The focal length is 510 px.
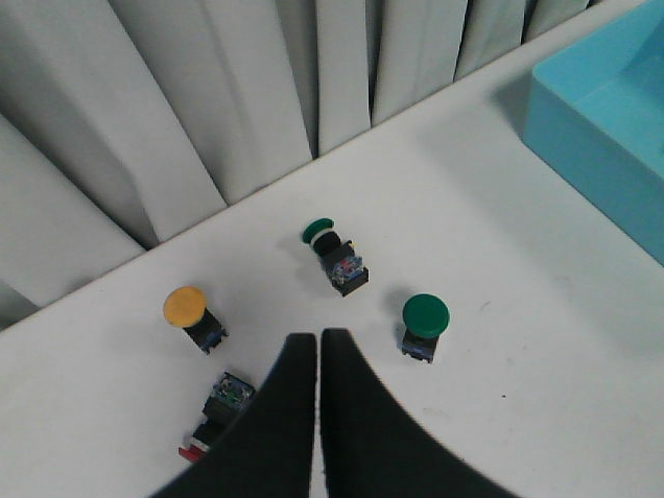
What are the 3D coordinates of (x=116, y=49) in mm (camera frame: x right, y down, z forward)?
(-153, -141, 359)

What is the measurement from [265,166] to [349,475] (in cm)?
51.9

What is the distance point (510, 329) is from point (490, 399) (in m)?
0.069

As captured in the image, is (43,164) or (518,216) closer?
(43,164)

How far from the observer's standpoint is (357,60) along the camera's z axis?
499 millimetres

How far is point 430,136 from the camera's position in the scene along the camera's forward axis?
60.9 cm

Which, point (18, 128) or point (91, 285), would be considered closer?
point (18, 128)

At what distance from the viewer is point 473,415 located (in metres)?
0.459

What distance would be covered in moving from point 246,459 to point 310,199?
52.2 cm

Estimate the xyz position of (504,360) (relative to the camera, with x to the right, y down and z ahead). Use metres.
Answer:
(0.159, 0.102, 0.478)

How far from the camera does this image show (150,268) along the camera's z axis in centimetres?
56.6

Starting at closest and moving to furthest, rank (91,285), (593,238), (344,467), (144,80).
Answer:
1. (344,467)
2. (144,80)
3. (593,238)
4. (91,285)

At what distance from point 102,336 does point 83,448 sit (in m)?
0.106

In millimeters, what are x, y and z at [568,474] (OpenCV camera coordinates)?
(193, 184, 430)

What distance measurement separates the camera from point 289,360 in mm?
103

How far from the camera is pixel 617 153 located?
463 mm

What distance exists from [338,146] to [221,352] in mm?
275

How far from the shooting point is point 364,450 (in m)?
0.073

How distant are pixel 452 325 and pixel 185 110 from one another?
32.5 centimetres

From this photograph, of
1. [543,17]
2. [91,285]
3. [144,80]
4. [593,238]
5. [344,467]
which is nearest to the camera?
[344,467]

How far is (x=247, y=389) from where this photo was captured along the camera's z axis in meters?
0.463

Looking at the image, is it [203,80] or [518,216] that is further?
[518,216]

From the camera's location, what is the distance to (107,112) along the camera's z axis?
0.389 meters
